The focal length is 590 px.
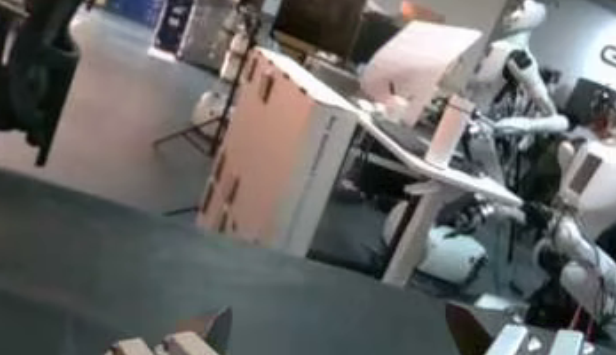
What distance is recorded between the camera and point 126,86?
4.36 meters

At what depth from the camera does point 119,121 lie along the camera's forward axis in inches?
140.90

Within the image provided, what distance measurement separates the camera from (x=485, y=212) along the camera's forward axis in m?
2.36

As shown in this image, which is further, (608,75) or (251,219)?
(608,75)

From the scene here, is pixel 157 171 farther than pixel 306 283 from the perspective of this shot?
Yes

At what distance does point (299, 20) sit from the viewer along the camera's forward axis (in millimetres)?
2286

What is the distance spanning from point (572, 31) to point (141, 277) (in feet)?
19.77

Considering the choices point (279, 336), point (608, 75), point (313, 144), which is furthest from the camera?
point (608, 75)

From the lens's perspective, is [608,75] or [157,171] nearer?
[157,171]

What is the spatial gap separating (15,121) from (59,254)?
4.793 ft

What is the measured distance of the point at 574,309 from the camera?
2186mm

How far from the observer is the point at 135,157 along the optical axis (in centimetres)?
312.9

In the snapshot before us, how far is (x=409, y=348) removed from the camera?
0.57 m

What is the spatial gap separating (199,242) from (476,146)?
8.154 ft

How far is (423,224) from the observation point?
5.470 ft

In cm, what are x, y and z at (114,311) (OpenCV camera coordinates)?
(-14.8, 10.2, 44.6)

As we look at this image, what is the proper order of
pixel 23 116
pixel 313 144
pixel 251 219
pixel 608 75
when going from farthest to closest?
pixel 608 75, pixel 23 116, pixel 251 219, pixel 313 144

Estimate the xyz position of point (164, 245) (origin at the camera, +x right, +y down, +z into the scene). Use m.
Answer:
(-0.140, 0.066, 0.569)

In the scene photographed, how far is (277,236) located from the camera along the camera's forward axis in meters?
1.35

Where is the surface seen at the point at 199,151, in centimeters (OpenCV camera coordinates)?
(-67.5, -16.0, 365.3)

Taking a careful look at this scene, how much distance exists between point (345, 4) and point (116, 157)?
149.3 cm

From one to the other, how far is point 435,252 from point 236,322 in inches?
99.02

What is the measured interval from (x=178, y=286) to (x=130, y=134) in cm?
310.0
